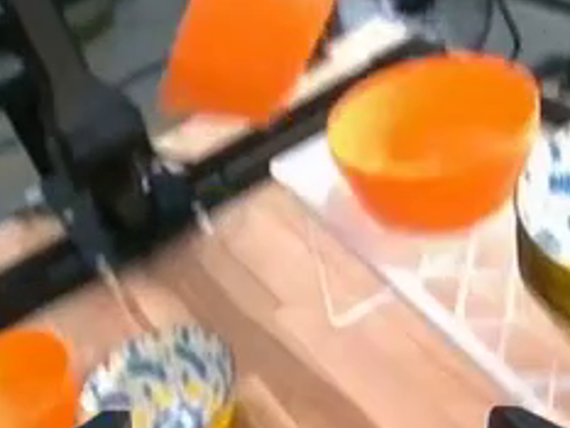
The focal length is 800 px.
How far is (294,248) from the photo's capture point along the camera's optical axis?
0.726 meters

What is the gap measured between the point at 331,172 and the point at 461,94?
9.8 cm

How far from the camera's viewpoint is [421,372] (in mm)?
574

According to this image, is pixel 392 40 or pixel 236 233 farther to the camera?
pixel 392 40

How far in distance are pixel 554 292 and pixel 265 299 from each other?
1.274 feet

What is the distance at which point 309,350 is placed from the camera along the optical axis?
62.1cm

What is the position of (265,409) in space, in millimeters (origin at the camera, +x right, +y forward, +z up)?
(-15, 585, -147)

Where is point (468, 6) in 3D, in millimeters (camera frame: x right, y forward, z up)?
(563, 2566, 634)

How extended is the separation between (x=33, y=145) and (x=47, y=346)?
0.508 m

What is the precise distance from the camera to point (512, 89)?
469 mm

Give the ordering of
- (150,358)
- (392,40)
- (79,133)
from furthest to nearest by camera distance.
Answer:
(392,40) > (79,133) > (150,358)

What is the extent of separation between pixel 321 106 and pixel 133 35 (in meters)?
2.605

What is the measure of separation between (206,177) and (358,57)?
0.264m

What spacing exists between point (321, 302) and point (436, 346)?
4.40 inches

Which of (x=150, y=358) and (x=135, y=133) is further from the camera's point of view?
(x=135, y=133)

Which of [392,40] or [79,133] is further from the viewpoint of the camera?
[392,40]

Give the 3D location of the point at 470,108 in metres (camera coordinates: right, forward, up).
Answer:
(0.112, 0.495, 0.062)

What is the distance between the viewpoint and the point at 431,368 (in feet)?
1.889

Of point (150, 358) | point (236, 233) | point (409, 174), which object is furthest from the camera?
point (236, 233)

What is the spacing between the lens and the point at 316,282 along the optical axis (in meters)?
0.683

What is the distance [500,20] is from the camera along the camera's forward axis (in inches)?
105.58

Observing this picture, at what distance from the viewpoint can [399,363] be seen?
58.6 centimetres

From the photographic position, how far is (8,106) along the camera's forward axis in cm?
109.1
